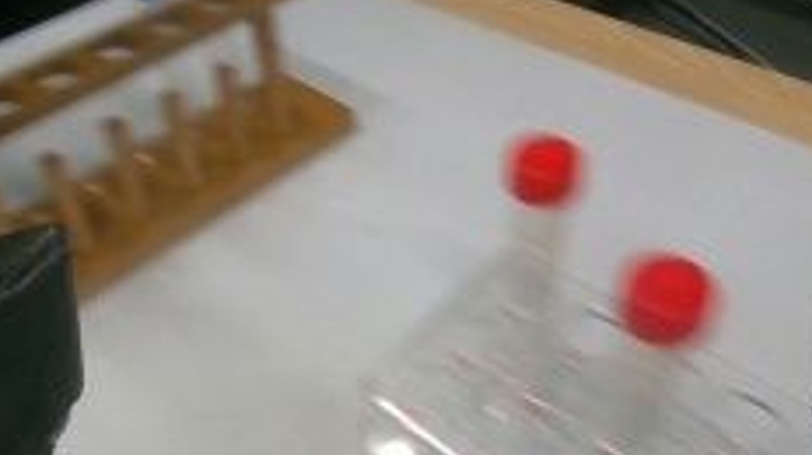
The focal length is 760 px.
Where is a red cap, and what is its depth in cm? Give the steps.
Position in the image: (540, 173)
Opposite edges: (509, 171), (579, 171)
Span in the image = 579 - 509 = 70 px
Real span: about 1.9 cm
Distance from the camera = focal length * real span / span in the image = 760 * 1.9 / 70 = 20.6 cm
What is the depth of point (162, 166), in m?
0.398
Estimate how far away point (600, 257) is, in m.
0.355
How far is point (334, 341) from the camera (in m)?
0.327
